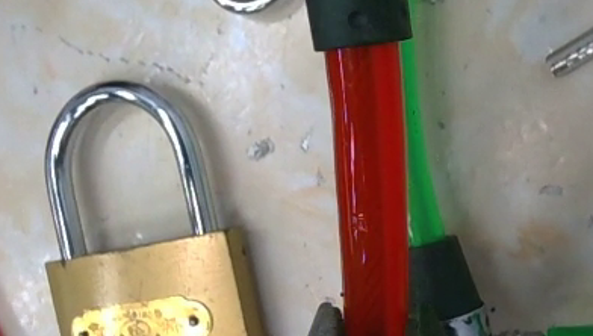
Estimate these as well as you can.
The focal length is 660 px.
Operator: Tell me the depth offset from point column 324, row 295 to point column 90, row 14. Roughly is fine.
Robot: 1 inch
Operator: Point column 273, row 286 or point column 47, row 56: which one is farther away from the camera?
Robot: Point column 47, row 56
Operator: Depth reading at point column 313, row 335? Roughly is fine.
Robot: 5 inches
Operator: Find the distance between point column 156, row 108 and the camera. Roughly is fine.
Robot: 8 inches
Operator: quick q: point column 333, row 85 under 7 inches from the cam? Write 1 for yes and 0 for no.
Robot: 1
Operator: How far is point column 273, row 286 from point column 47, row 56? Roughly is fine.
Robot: 4 inches
